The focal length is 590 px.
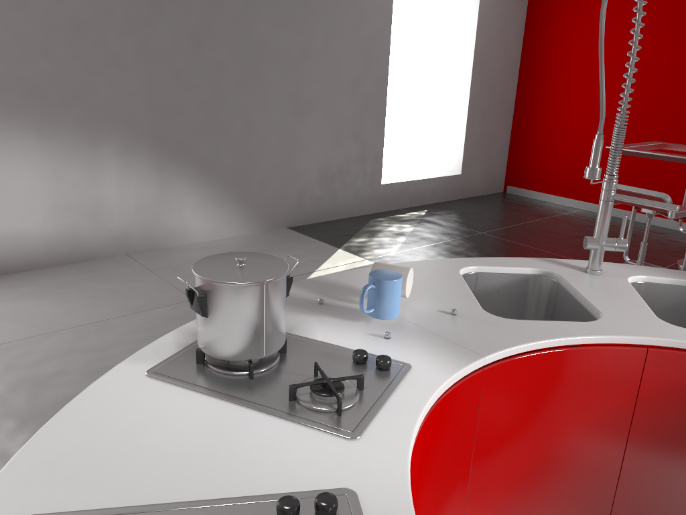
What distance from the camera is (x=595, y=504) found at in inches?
62.2

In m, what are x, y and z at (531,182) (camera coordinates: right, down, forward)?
(2.32, -0.93, 7.31)

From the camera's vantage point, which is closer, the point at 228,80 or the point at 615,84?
the point at 228,80

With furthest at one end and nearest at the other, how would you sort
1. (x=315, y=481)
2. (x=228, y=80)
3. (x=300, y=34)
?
(x=300, y=34)
(x=228, y=80)
(x=315, y=481)

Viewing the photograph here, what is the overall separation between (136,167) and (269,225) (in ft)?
4.40

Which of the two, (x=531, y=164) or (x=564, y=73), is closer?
(x=564, y=73)

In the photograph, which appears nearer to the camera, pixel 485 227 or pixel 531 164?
pixel 485 227

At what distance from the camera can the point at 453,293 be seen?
5.42 feet

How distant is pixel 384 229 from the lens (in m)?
5.62

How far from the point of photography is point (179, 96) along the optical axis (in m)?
4.52

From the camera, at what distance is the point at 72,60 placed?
398cm

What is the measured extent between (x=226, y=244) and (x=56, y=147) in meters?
1.47

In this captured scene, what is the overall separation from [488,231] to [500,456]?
4.49 m

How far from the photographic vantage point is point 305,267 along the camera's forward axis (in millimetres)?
4490

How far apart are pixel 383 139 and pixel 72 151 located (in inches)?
118

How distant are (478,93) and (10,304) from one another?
5266 mm

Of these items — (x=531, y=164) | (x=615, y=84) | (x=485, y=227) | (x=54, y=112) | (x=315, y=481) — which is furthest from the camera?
(x=531, y=164)

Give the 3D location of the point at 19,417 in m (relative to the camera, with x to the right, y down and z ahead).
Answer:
(-1.36, 0.67, 2.50)

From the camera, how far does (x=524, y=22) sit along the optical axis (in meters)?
7.01

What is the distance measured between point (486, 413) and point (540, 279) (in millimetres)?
680

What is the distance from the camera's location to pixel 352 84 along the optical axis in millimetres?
5576

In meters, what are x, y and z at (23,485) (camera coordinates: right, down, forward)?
(-0.46, 0.33, 0.85)

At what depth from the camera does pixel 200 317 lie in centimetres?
115
